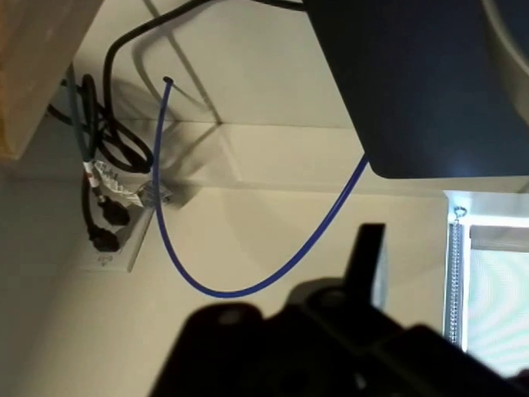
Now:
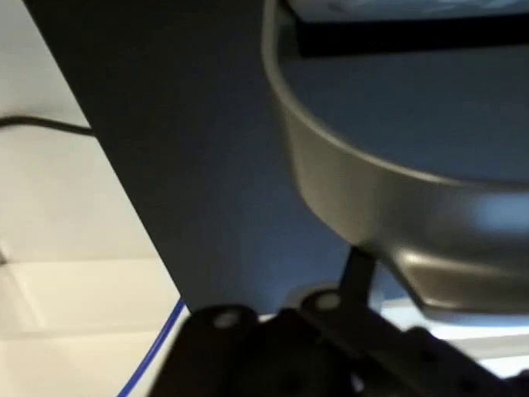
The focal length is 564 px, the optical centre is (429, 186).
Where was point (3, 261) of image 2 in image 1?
[220, 121]
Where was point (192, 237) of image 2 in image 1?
[377, 97]
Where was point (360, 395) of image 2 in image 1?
on the gripper
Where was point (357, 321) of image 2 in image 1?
on the gripper
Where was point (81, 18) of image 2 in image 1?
out of view
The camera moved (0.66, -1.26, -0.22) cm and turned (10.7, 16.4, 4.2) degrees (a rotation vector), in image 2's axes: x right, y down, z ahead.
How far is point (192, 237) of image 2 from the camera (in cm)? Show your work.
Same point in image 1: (377, 97)
Lens distortion: small
Corrected for the turn = (377, 97) rotated by (-10.7, -16.4, -4.2) degrees = (203, 212)
Shift in y = 212 - 237 = -25 px
Pixels from centre = 212 - 186 = 26 px
Depth = (focal length * move down - pixels from centre * move ahead) / shift = (564 * (-1.26) - 26 * (-0.22)) / (-25) = (-710.64 - (-5.72)) / (-25) = -704.92 / (-25) = 28.2 cm
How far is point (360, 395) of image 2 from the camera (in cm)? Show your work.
Same point in image 1: it moves with the camera, so can't triangulate
Depth ≈ 9.8 cm
